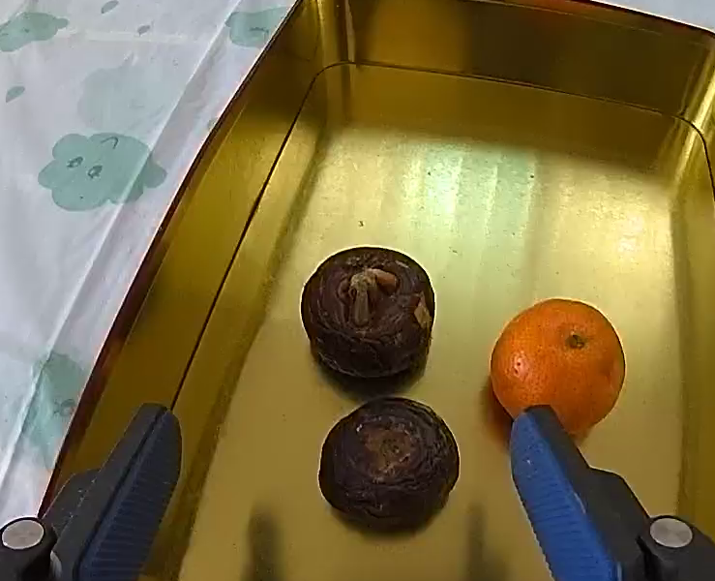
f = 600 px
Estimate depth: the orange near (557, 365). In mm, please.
Somewhere near 149 mm.
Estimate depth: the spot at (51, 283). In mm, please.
Somewhere near 206 mm.
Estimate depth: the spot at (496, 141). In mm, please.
Somewhere near 229 mm.
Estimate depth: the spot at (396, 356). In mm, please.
Somewhere near 167 mm.
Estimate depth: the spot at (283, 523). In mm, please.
Somewhere near 158 mm.
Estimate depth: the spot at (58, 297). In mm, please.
Somewhere near 203 mm.
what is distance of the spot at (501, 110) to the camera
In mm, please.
Depth: 238 mm.
